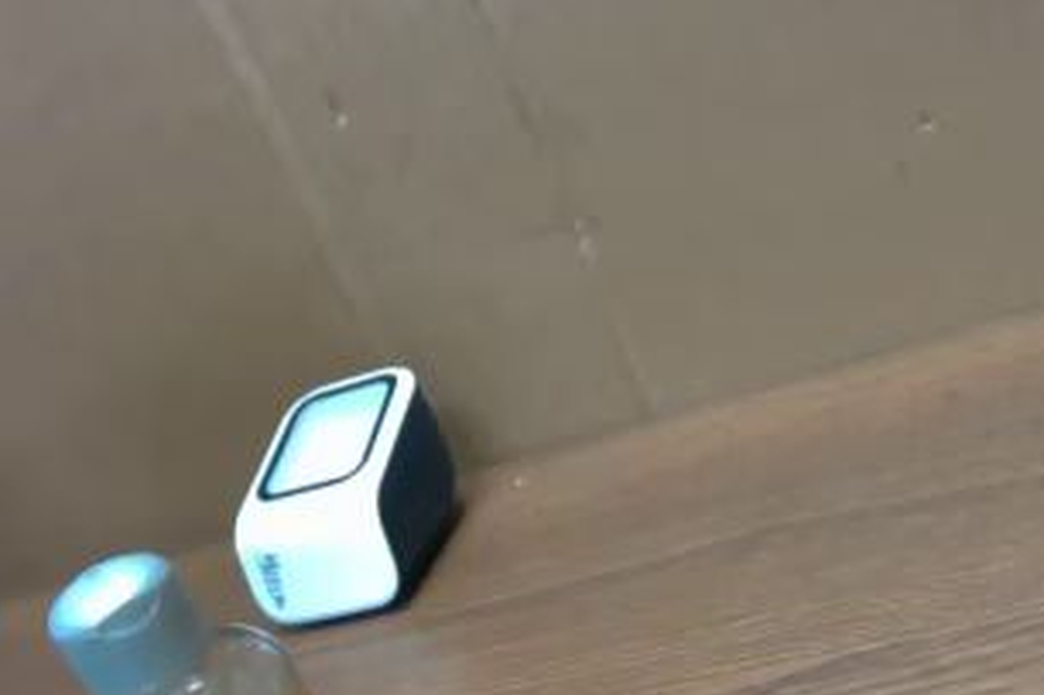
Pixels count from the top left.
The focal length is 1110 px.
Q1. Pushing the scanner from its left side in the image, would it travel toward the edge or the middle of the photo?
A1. the middle

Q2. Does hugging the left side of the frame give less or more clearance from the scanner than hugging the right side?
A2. less

